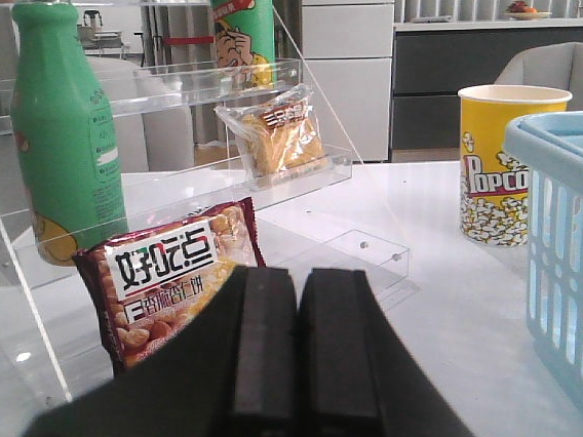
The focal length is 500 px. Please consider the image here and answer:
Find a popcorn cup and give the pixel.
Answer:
[505,161]

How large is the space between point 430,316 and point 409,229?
0.653 ft

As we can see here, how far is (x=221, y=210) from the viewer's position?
0.40m

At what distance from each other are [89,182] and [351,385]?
0.32 m

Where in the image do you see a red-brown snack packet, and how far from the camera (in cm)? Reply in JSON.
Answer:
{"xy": [171, 278], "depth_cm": 36.2}

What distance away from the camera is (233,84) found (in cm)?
51.1

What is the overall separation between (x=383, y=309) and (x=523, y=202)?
22.2 centimetres

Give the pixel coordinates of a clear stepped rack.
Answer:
[310,171]

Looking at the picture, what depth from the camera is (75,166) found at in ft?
1.14

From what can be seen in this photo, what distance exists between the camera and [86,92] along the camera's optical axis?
343 millimetres

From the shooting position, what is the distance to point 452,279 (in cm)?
53.6

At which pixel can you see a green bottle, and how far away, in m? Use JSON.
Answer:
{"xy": [65, 130], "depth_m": 0.337}

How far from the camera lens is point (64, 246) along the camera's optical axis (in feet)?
1.19

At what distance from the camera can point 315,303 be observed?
0.320ft

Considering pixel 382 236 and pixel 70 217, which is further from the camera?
pixel 382 236

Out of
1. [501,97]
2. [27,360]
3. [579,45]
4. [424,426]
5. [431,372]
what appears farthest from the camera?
[579,45]

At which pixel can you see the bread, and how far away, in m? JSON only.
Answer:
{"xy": [276, 136], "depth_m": 0.492}

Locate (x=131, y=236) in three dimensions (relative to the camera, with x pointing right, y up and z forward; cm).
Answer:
(-11.0, -1.2, 35.1)

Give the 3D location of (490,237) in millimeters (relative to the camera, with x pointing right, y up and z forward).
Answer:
(238, -22, 603)

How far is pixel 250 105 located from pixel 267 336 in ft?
1.55

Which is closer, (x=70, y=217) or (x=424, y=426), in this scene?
(x=424, y=426)

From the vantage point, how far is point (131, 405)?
0.223ft
